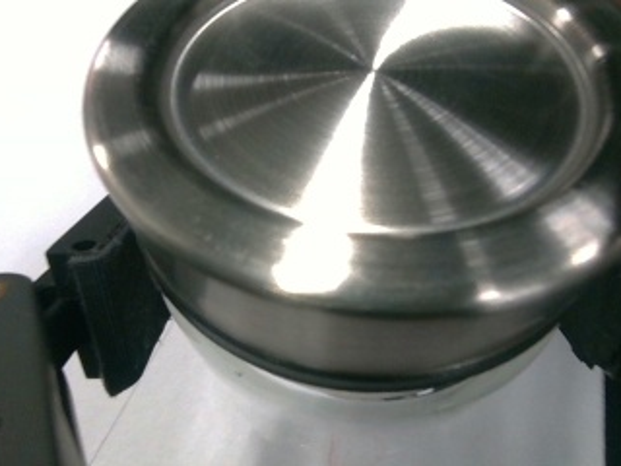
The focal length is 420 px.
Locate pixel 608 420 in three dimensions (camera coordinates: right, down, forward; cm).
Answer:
(13.6, 8.6, 18.6)

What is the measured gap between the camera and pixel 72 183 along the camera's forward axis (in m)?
0.243

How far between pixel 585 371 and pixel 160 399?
0.201 metres

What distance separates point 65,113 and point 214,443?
221 millimetres

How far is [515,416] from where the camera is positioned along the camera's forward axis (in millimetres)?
188

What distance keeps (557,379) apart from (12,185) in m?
0.305

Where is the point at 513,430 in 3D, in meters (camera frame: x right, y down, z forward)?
(0.091, 0.088, 0.185)

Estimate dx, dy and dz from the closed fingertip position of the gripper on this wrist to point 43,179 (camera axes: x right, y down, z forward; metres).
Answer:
(-0.160, -0.026, 0.135)

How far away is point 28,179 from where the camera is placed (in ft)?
0.794

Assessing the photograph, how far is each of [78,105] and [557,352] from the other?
31.6cm

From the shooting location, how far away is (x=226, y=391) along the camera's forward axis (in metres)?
0.187

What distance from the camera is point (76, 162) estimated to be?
251mm

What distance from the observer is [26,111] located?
0.270m

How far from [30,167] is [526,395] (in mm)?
292

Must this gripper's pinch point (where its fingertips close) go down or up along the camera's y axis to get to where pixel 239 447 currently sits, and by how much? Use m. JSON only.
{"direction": "down", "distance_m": 0.094}

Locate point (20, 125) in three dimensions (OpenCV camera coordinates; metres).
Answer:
(-0.178, -0.066, 0.263)

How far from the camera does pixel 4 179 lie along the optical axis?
9.50 inches

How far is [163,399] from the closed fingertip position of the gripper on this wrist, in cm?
13.0

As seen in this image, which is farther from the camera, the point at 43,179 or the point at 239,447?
the point at 43,179

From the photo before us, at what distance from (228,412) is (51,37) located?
296mm

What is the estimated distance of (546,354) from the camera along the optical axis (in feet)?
0.672

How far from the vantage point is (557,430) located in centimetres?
18.6
